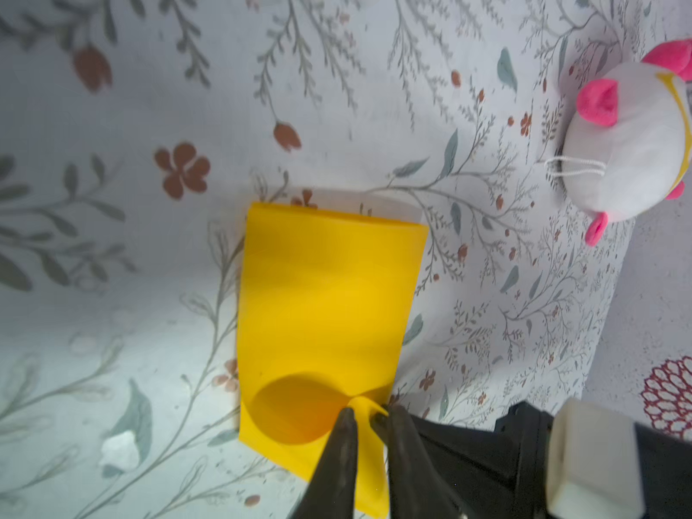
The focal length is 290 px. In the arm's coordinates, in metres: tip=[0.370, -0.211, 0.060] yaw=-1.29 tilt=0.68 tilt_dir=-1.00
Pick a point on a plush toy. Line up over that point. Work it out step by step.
Plush toy: pixel (635, 137)
Where the gripper would land: (299, 345)
Gap right in the picture: about 0.247 m
Gap up in the picture: about 0.093 m
Picture right, in the arm's axes = (cos(yaw), sin(yaw)) = (cos(-1.29), sin(-1.29)) = (0.277, -0.961)
Picture up, in the arm's axes = (-sin(yaw), cos(yaw)) = (0.961, 0.277)
Move = gap right * picture right + gap up * picture up = 0.247 * (0.277, -0.961) + 0.093 * (0.961, 0.277) = (0.158, -0.212) m
New position = tip + move = (0.370, -0.211) + (0.158, -0.212) = (0.528, -0.423) m
Length of the move = sqrt(0.158^2 + (-0.212)^2) = 0.264 m
Lined up before the move (within 0.02 m)? 0.264 >= 0.02, so no
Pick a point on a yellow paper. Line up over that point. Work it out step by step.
Yellow paper: pixel (329, 267)
Where the gripper would land: (299, 345)
Gap right in the picture: about 0.015 m
Gap up in the picture: about 0.034 m
Picture right, in the arm's axes = (cos(yaw), sin(yaw)) = (cos(-1.29), sin(-1.29)) = (0.277, -0.961)
Picture up, in the arm's axes = (-sin(yaw), cos(yaw)) = (0.961, 0.277)
Move = gap right * picture right + gap up * picture up = 0.015 * (0.277, -0.961) + 0.034 * (0.961, 0.277) = (0.037, -0.005) m
New position = tip + move = (0.370, -0.211) + (0.037, -0.005) = (0.407, -0.216) m
Length of the move = sqrt(0.037^2 + (-0.005)^2) = 0.037 m
Lined up before the move (within 0.02 m)? 0.037 >= 0.02, so no
